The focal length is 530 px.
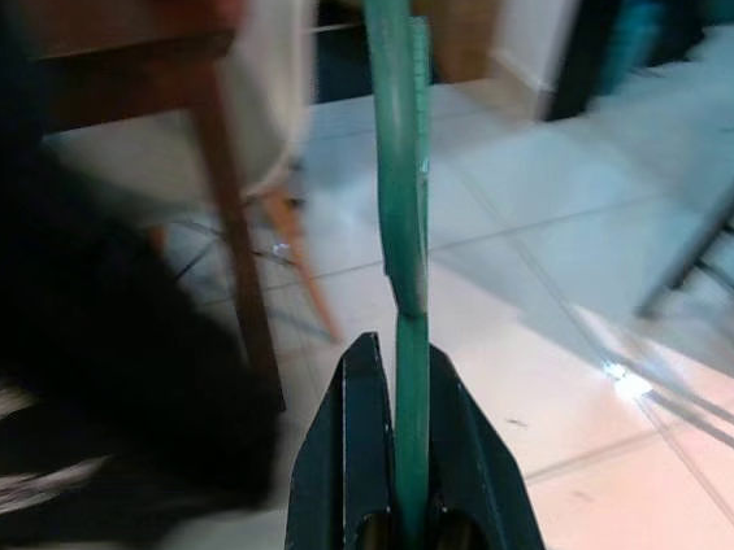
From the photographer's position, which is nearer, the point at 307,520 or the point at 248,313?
the point at 307,520

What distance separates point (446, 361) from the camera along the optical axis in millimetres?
92

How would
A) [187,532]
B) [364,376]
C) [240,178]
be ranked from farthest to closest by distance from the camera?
[187,532], [240,178], [364,376]

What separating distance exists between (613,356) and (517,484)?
3.765 feet

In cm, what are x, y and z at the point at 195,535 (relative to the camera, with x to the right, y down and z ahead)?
(-28.0, 42.4, 84.8)

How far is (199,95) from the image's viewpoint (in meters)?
0.53

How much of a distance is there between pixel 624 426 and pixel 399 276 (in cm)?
107.9

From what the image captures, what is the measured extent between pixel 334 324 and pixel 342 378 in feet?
3.50

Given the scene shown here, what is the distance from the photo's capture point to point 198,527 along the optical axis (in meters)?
0.85

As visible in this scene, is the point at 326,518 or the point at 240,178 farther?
the point at 240,178

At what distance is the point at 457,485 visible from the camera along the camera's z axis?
0.07m

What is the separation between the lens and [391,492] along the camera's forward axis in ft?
0.23

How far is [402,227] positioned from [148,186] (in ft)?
2.53

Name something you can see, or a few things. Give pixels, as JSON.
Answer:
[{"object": "green wire", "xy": [402, 234]}]

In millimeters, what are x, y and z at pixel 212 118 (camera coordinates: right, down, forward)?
(-161, -163, 546)

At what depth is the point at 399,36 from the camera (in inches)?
2.42

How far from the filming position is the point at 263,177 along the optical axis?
67.0cm

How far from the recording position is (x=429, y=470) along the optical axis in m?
0.07
